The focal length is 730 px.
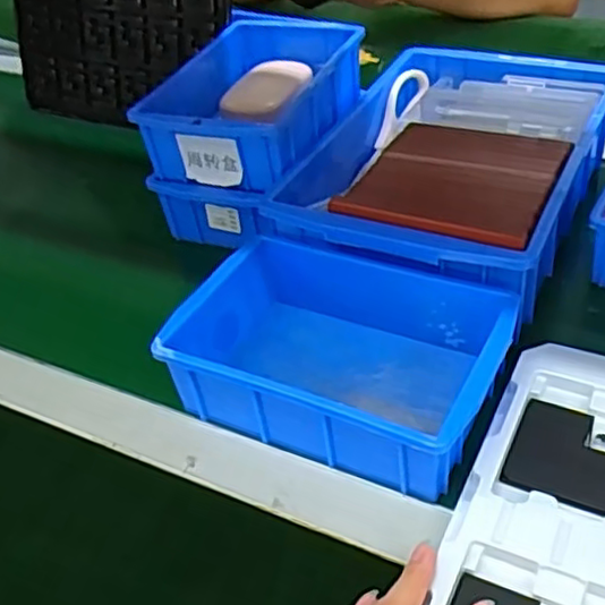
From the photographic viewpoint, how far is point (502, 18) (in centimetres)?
97.6

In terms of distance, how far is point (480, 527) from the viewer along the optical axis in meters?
0.39

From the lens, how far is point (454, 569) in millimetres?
368

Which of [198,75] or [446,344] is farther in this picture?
[198,75]

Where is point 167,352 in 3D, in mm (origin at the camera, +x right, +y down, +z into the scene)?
(-84, 31, 462)

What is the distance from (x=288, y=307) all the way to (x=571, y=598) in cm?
29.3

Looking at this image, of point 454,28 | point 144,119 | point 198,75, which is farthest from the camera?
point 454,28

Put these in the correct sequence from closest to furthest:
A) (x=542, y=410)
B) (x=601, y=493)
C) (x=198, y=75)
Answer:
(x=601, y=493)
(x=542, y=410)
(x=198, y=75)

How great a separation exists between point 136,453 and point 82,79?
0.57m

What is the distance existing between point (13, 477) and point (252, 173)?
0.931ft

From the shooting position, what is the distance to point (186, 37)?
2.621 ft

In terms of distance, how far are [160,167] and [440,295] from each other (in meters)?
0.27

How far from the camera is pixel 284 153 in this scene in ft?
1.90

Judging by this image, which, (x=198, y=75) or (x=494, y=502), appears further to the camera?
(x=198, y=75)

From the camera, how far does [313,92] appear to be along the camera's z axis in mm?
614

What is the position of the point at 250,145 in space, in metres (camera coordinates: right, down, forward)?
(-0.040, -0.124, 0.581)

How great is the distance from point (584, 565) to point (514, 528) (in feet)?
0.12

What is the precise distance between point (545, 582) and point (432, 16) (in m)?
0.83

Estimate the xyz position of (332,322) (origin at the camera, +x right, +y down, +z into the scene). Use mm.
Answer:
(23, 15, 554)

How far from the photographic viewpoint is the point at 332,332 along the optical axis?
0.55 metres

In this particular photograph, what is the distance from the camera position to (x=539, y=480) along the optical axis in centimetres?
41.0

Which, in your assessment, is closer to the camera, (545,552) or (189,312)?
(545,552)

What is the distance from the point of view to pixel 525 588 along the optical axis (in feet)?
1.19
